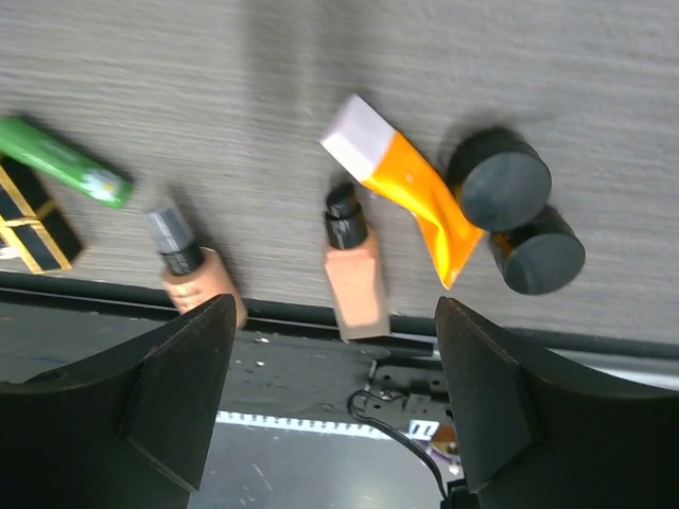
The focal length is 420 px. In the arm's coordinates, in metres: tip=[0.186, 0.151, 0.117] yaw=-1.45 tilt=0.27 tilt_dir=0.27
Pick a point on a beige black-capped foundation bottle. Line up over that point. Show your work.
Beige black-capped foundation bottle: pixel (194, 275)
Where the gripper would land: (344, 178)
Error right in the image ≈ -0.087 m
Error up in the image ≈ -0.052 m
Image right, in the arm's axes = (cos(yaw), sin(yaw)) = (cos(-1.45), sin(-1.45)) = (0.121, -0.993)
Image up, in the arm's axes = (-sin(yaw), cos(yaw)) = (0.993, 0.121)
Move = error right × image right + error up × image up = -0.087 × (0.121, -0.993) + (-0.052) × (0.993, 0.121) = (-0.062, 0.080) m
Goal = tip + move = (0.186, 0.151) + (-0.062, 0.080) = (0.124, 0.231) m
Distance to move = √((-0.062)² + 0.080²) = 0.101 m
Lined up before moving (within 0.02 m)? 0.101 ≥ 0.02, so no
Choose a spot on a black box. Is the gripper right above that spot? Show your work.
Black box: pixel (34, 227)
Where the gripper would land: (344, 178)
Error right in the image ≈ -0.178 m
Error up in the image ≈ -0.026 m
Image right, in the arm's axes = (cos(yaw), sin(yaw)) = (cos(-1.45), sin(-1.45)) = (0.121, -0.993)
Image up, in the arm's axes = (-sin(yaw), cos(yaw)) = (0.993, 0.121)
Move = error right × image right + error up × image up = -0.178 × (0.121, -0.993) + (-0.026) × (0.993, 0.121) = (-0.047, 0.174) m
Goal = tip + move = (0.186, 0.151) + (-0.047, 0.174) = (0.139, 0.325) m
Distance to move = √((-0.047)² + 0.174²) = 0.180 m
Lined up (within 0.02 m)? 0.180 ≥ 0.02, so no
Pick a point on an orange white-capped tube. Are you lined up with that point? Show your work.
Orange white-capped tube: pixel (362, 140)
Where the gripper would land: (344, 178)
Error right in the image ≈ 0.010 m
Error up in the image ≈ 0.030 m
Image right, in the arm's axes = (cos(yaw), sin(yaw)) = (cos(-1.45), sin(-1.45)) = (0.121, -0.993)
Image up, in the arm's axes = (-sin(yaw), cos(yaw)) = (0.993, 0.121)
Move = error right × image right + error up × image up = 0.010 × (0.121, -0.993) + 0.030 × (0.993, 0.121) = (0.031, -0.006) m
Goal = tip + move = (0.186, 0.151) + (0.031, -0.006) = (0.217, 0.145) m
Distance to move = √(0.031² + (-0.006)²) = 0.032 m
Lined up (within 0.02 m)? 0.032 ≥ 0.02, so no
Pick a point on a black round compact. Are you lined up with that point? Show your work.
Black round compact: pixel (499, 179)
Where the gripper would land: (344, 178)
Error right in the image ≈ 0.076 m
Error up in the image ≈ 0.016 m
Image right, in the arm's axes = (cos(yaw), sin(yaw)) = (cos(-1.45), sin(-1.45)) = (0.121, -0.993)
Image up, in the arm's axes = (-sin(yaw), cos(yaw)) = (0.993, 0.121)
Move = error right × image right + error up × image up = 0.076 × (0.121, -0.993) + 0.016 × (0.993, 0.121) = (0.025, -0.074) m
Goal = tip + move = (0.186, 0.151) + (0.025, -0.074) = (0.211, 0.077) m
Distance to move = √(0.025² + (-0.074)²) = 0.078 m
Lined up (within 0.02 m)? 0.078 ≥ 0.02, so no
